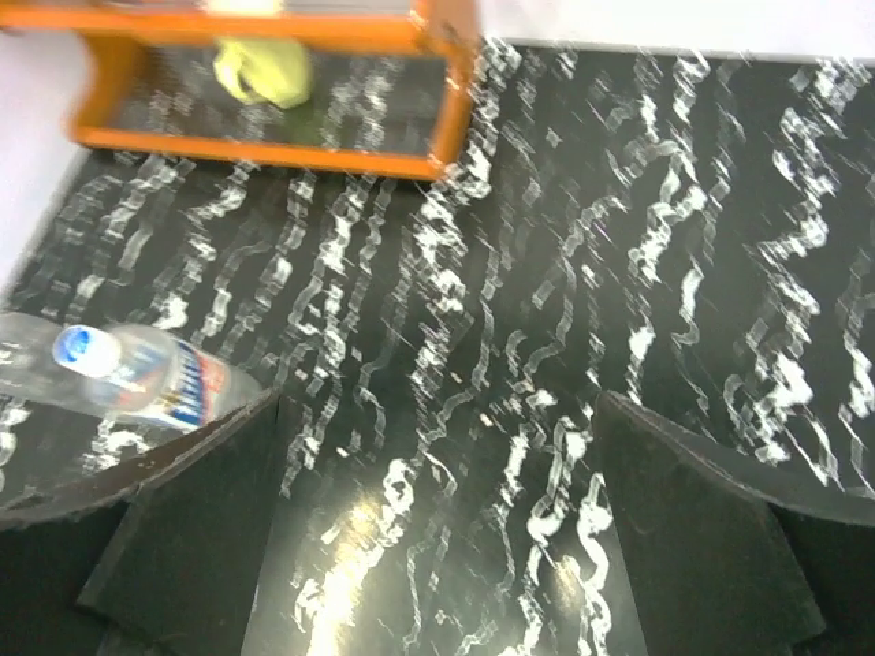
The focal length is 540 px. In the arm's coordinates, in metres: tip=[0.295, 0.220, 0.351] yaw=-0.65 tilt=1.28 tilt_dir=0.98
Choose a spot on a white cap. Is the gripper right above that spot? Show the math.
White cap: at (89, 351)
Going straight down, the gripper lands at: (521, 507)
Error right in the picture ~ -0.259 m
Error up in the picture ~ 0.085 m
Picture right, in the arm's axes = (cos(yaw), sin(yaw)) = (cos(-0.65), sin(-0.65)) = (0.796, -0.605)
Picture up, in the arm's axes = (-sin(yaw), cos(yaw)) = (0.605, 0.796)
Move = error right * picture right + error up * picture up = -0.259 * (0.796, -0.605) + 0.085 * (0.605, 0.796) = (-0.155, 0.224) m
Goal = tip + move = (0.295, 0.220) + (-0.155, 0.224) = (0.140, 0.444) m
Length of the move = sqrt((-0.155)**2 + 0.224**2) = 0.272 m
Lined up (within 0.02 m)? 0.272 >= 0.02, so no
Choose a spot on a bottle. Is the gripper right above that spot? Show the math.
Bottle: at (129, 372)
Going straight down, the gripper lands at: (521, 507)
Error right in the picture ~ -0.250 m
Error up in the picture ~ 0.079 m
Picture right, in the arm's axes = (cos(yaw), sin(yaw)) = (cos(-0.65), sin(-0.65)) = (0.796, -0.605)
Picture up, in the arm's axes = (-sin(yaw), cos(yaw)) = (0.605, 0.796)
Move = error right * picture right + error up * picture up = -0.250 * (0.796, -0.605) + 0.079 * (0.605, 0.796) = (-0.151, 0.214) m
Goal = tip + move = (0.295, 0.220) + (-0.151, 0.214) = (0.144, 0.434) m
Length of the move = sqrt((-0.151)**2 + 0.214**2) = 0.262 m
Lined up (within 0.02 m)? 0.262 >= 0.02, so no
